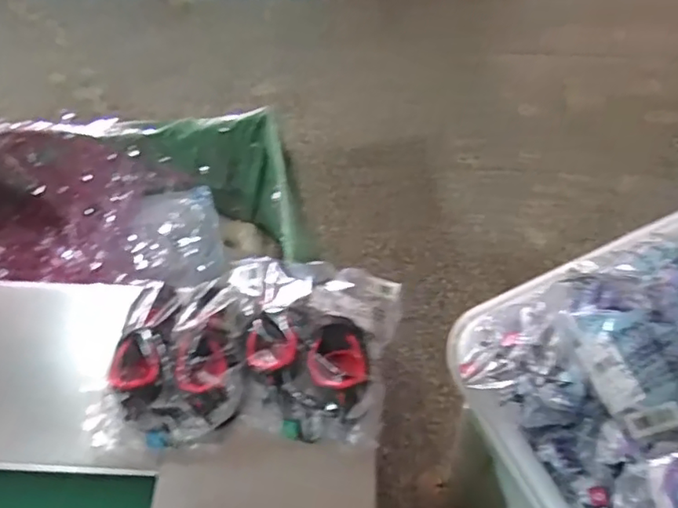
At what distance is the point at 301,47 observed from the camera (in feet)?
8.751

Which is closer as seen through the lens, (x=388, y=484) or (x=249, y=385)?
(x=249, y=385)

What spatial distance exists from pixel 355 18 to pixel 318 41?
20.2cm

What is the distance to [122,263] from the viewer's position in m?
1.193

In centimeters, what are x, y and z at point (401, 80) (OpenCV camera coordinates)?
(27.0, -75.2, 251.7)

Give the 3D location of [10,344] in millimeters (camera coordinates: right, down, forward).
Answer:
(-517, 143, 917)

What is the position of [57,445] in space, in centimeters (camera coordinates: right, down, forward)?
(-46.2, 31.5, 95.5)

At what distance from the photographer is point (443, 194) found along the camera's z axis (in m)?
1.868

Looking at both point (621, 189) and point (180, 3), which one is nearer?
point (621, 189)

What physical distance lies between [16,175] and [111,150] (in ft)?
0.703

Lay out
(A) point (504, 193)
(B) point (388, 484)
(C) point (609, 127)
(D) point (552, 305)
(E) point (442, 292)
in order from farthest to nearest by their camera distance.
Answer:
(C) point (609, 127), (A) point (504, 193), (E) point (442, 292), (B) point (388, 484), (D) point (552, 305)

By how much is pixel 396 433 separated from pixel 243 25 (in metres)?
2.017

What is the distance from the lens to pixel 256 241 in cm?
133.4

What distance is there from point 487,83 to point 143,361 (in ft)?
6.617

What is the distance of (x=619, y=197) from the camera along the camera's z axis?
1.786m

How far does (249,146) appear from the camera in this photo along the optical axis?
119.4 centimetres

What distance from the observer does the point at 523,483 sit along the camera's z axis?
71.3 cm

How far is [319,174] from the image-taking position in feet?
5.925

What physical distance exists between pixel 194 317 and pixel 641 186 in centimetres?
162.5

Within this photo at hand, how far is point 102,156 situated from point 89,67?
4.783 feet

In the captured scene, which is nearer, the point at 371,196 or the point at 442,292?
the point at 442,292

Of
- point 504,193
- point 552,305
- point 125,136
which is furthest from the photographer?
point 504,193

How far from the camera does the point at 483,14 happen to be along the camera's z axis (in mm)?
2282
